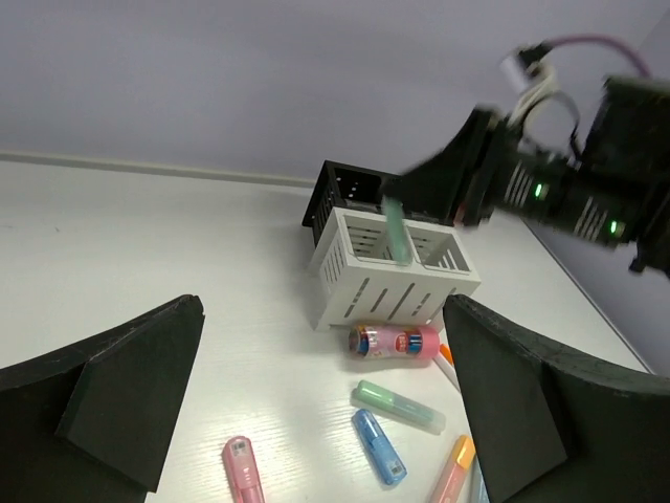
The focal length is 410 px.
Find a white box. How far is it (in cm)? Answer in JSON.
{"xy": [366, 287], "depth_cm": 49.1}
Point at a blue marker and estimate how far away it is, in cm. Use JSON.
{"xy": [392, 471], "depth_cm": 43.4}
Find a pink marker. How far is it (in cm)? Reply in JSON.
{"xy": [238, 453], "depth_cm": 39.6}
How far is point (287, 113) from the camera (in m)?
0.70
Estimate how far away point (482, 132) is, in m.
0.32
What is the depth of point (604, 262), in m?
0.86
